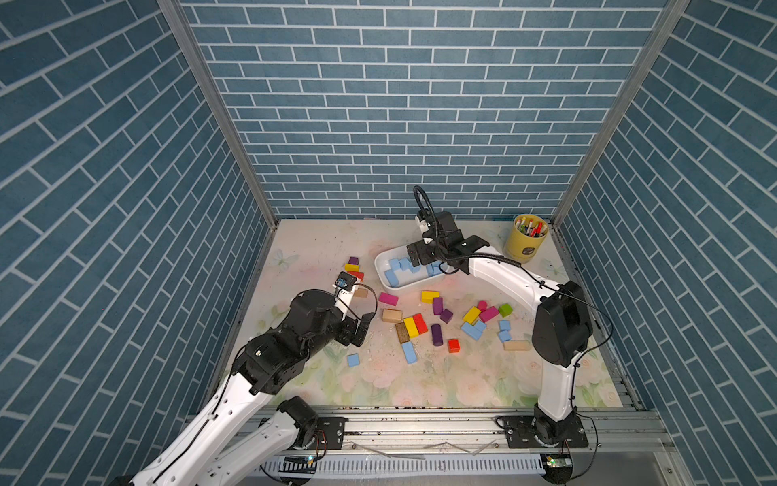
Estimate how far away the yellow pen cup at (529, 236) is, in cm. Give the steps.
Actual size ≈ 15.8 cm
Edges: (529, 213), (529, 258)
Size in the image = 258 - 213 = 45 px
Focal length ≈ 300 px
Distance = focal length · actual size / size in the image = 300 · 15.8 / 45 = 105.3 cm
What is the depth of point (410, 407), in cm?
81.9
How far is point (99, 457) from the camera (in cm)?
55.1
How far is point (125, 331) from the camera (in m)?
0.60
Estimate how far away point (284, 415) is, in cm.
64.2
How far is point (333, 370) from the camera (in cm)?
85.4
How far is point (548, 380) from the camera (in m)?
0.60
